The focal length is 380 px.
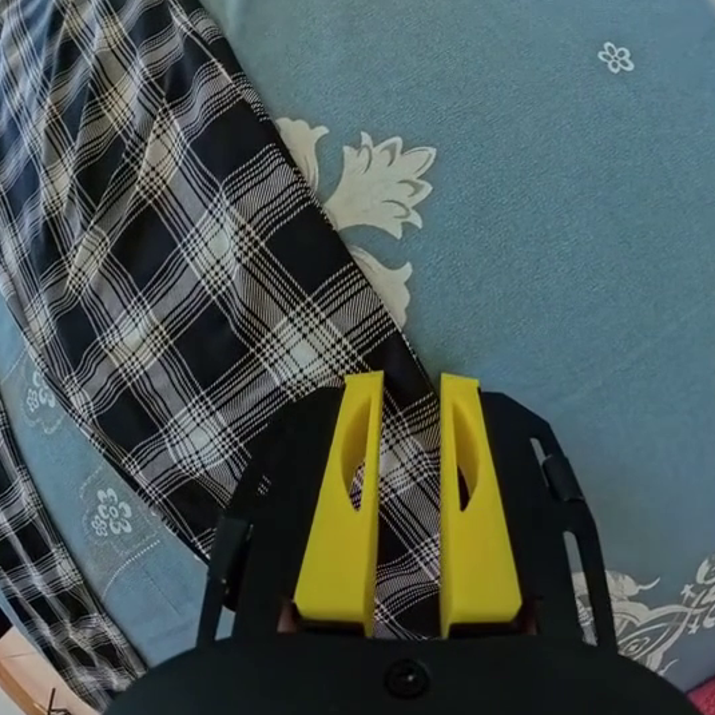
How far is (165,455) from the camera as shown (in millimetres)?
246

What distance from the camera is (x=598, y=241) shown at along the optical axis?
0.184 metres

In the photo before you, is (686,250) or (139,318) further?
(139,318)

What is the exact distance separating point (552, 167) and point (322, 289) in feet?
0.487

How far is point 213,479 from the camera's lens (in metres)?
0.240

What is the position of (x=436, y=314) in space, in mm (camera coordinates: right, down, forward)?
(43, -24, 206)

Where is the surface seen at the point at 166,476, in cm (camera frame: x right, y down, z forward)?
(-14.1, 8.2, 24.9)

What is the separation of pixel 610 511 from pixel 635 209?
0.642 feet

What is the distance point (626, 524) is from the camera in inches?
7.90

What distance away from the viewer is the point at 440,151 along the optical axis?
194mm

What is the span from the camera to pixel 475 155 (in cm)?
19.0

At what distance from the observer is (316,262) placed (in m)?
0.206

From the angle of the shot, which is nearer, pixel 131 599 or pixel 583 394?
pixel 583 394

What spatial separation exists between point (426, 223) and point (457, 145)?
5.0 cm

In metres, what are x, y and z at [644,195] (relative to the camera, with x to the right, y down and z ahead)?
(0.167, -0.103, 0.174)

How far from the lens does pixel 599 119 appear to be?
0.172m

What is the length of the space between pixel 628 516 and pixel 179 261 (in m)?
0.344

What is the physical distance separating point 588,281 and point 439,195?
0.321 ft

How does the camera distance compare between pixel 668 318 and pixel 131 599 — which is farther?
pixel 131 599

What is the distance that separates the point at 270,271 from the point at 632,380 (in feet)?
0.737

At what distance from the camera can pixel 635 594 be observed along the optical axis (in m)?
0.206
